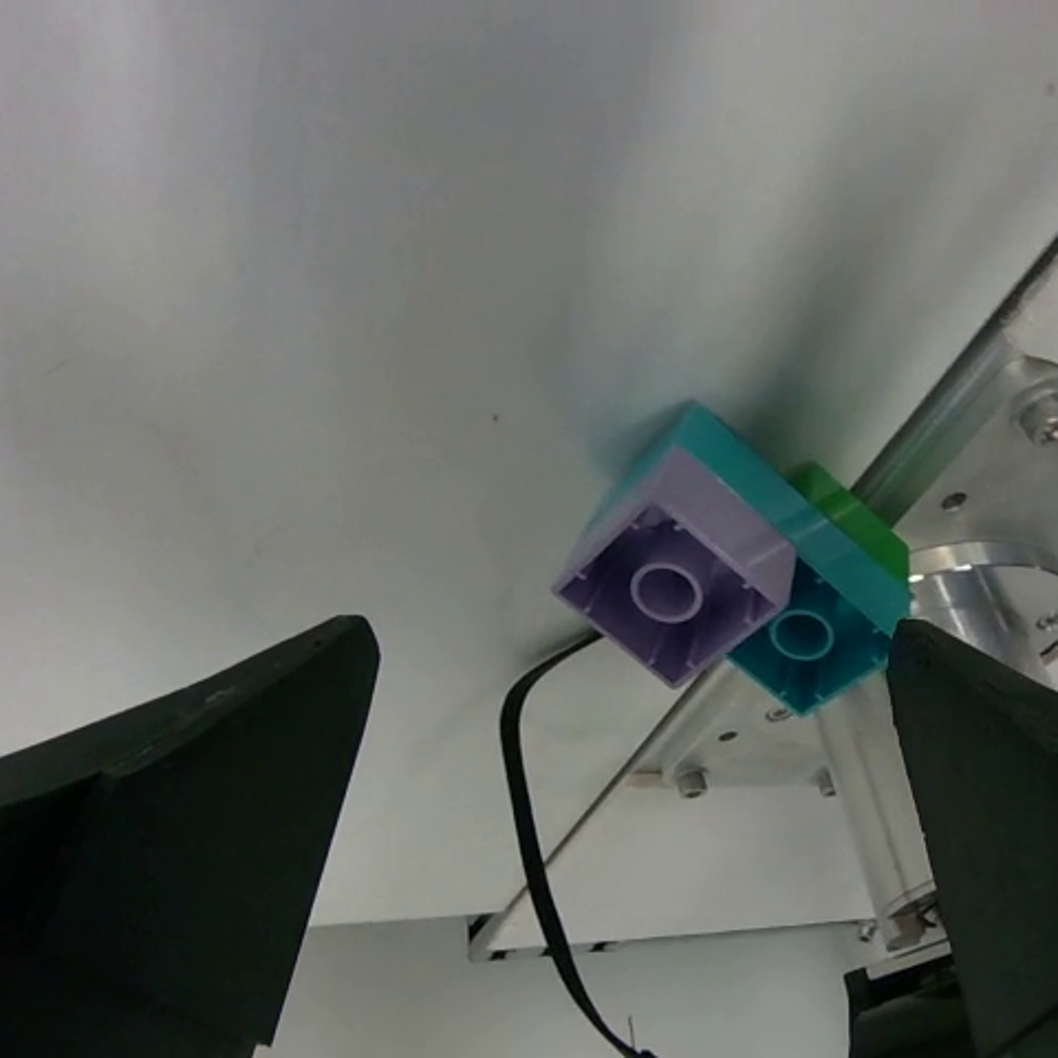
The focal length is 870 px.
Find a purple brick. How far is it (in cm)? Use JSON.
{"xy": [682, 571], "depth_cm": 15.1}
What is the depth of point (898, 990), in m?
0.173
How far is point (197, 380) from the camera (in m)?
0.153
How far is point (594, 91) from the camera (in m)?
0.126
